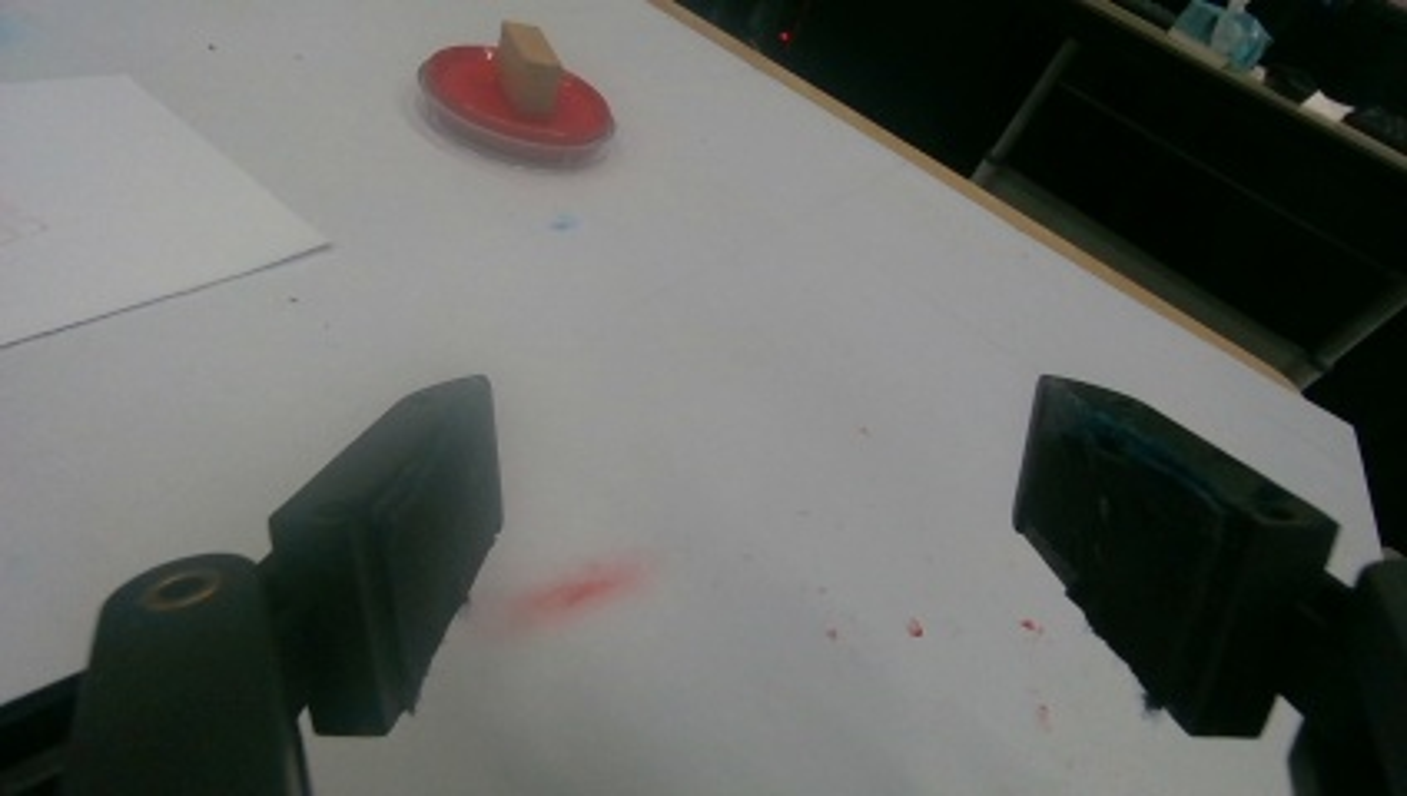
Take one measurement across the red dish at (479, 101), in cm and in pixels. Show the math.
Physical size ≈ 7.7 cm
Edge pixels: (419, 73), (607, 136)
Apparent size = √((607 − 419)² + (136 − 73)²) = 198 px
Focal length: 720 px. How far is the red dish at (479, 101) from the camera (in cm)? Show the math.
Depth = focal length × physical size / apparent size = 720 × 7.7 / 198 = 28.0 cm
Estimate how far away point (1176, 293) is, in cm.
152.3
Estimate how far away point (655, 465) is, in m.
0.195
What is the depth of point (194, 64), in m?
0.256
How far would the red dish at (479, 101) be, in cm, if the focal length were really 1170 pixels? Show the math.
Depth = focal length × physical size / apparent size = 1170 × 7.7 / 198 = 45.5 cm
